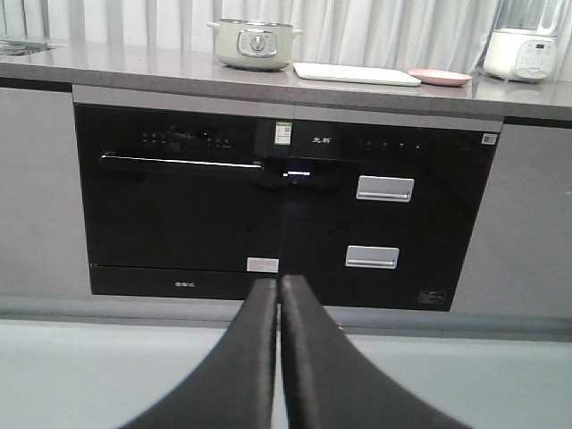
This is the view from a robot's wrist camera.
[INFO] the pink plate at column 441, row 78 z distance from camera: 136.3 cm
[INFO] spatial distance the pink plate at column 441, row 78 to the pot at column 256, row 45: 57.3 cm
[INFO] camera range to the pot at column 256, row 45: 130.9 cm
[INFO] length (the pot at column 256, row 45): 23.5 cm
